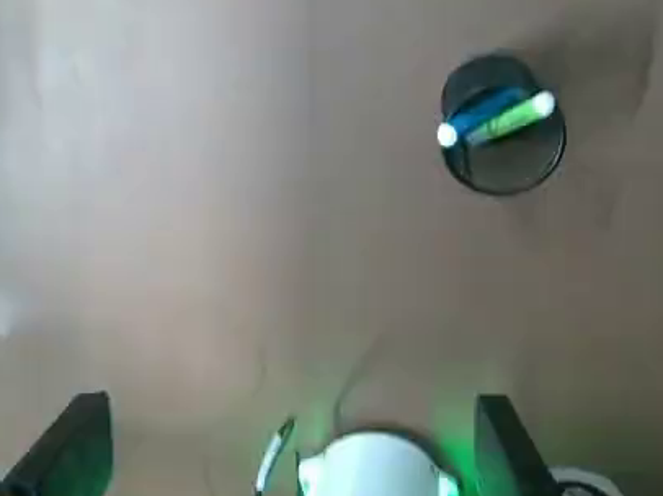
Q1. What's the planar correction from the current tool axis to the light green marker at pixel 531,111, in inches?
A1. 5.8 in right, 2.7 in up.

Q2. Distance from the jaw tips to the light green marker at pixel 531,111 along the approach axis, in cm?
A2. 29.9 cm.

